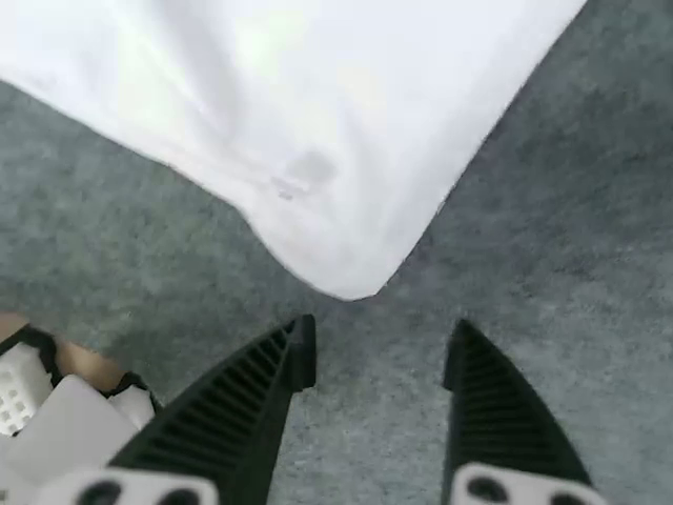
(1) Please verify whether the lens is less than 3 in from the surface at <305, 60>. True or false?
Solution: False.
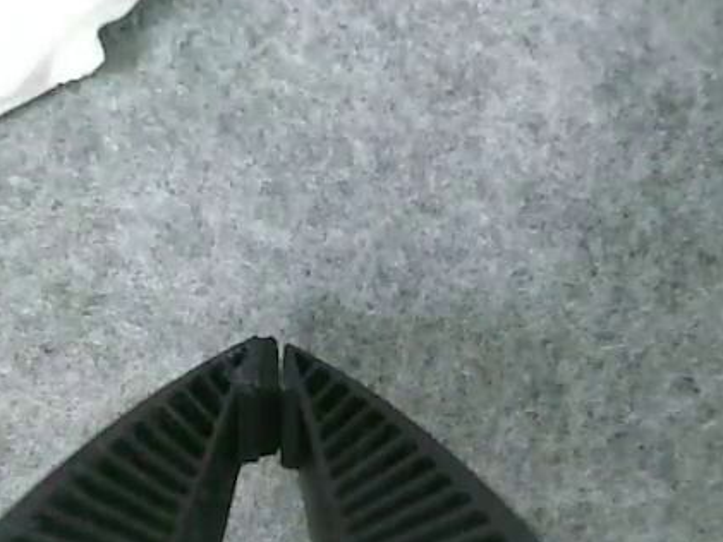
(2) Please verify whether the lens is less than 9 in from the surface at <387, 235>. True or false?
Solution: True.
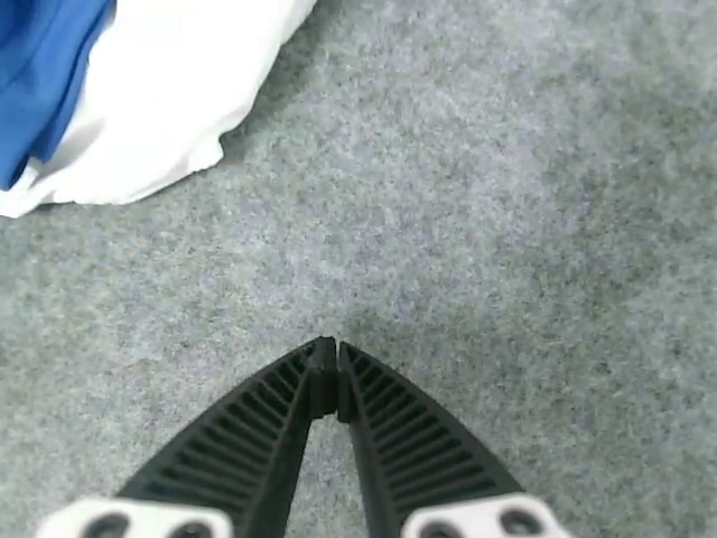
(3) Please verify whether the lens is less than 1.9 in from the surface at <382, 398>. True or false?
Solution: False.
